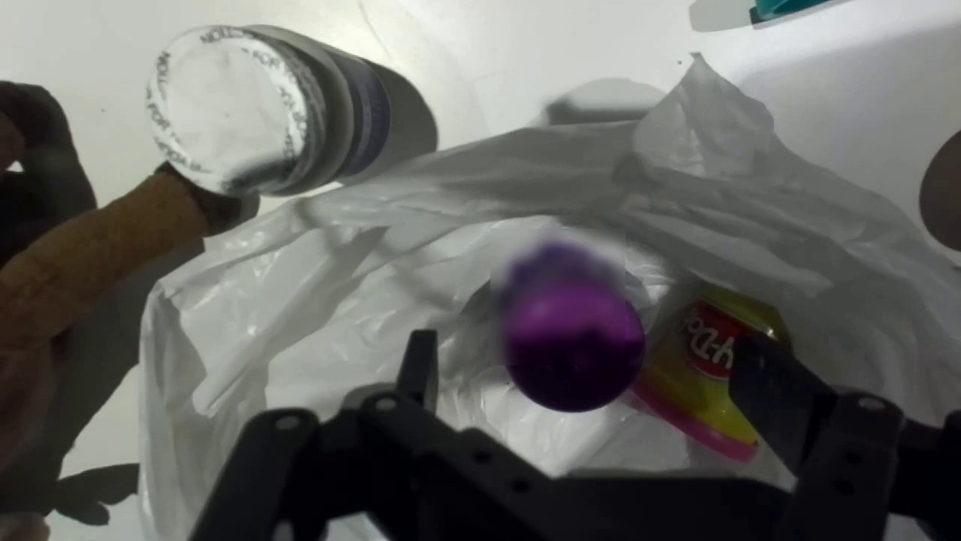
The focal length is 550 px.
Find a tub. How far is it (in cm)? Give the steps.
Pixel: (573, 349)
Edges: (503, 357), (626, 299)
Apparent size = √((626 - 503)² + (357 - 299)²) = 136 px
Physical size ≈ 4.3 cm
Distance = focal length · physical size / apparent size = 550 · 4.3 / 136 = 17.4 cm
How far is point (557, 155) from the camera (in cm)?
16.0
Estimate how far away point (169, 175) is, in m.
0.20
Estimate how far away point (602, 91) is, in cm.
20.6
